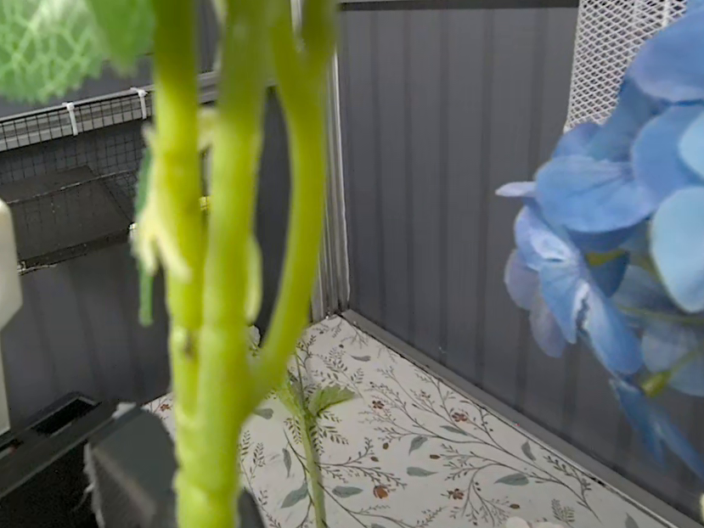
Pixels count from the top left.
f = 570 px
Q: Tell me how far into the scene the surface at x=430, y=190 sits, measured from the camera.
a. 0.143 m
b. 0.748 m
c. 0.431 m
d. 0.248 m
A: b
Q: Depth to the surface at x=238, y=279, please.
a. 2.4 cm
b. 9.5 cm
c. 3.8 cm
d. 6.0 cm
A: d
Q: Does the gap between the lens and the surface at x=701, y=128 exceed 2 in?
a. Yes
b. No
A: a
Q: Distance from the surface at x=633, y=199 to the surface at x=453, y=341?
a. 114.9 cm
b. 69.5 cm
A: b
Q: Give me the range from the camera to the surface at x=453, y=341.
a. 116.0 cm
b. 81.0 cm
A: b
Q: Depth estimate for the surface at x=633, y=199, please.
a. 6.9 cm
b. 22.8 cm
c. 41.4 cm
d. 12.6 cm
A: d
